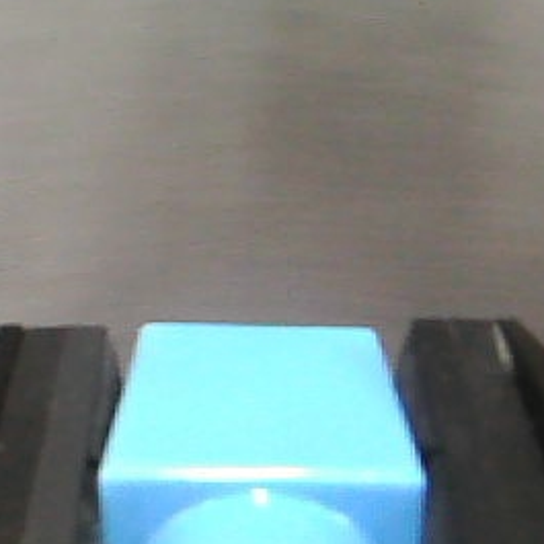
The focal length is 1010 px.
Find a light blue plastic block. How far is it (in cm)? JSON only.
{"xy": [261, 475], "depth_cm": 8.7}
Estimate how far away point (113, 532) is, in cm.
8.8
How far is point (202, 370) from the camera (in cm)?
10.1
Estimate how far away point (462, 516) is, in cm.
8.1
